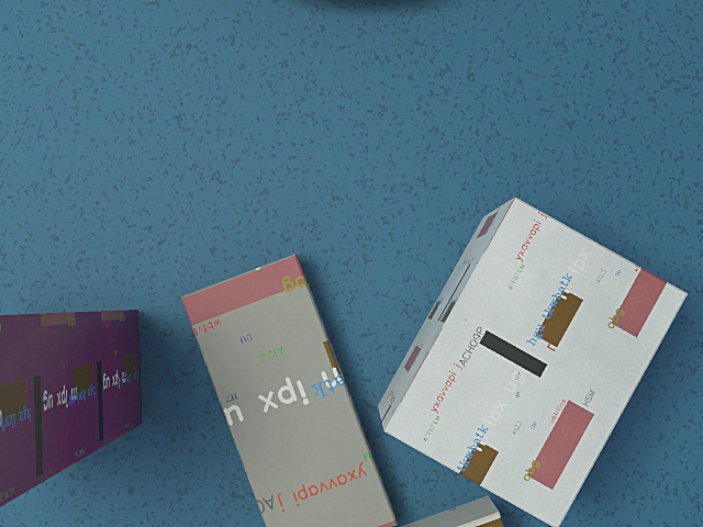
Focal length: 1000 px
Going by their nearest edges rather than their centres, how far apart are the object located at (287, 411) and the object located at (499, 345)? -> about 1.0 cm
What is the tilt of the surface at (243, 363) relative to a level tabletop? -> about 0°
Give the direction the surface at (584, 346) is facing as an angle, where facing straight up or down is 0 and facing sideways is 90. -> about 0°
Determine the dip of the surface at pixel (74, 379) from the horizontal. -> about 90°
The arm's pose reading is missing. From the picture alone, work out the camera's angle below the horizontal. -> about 88°
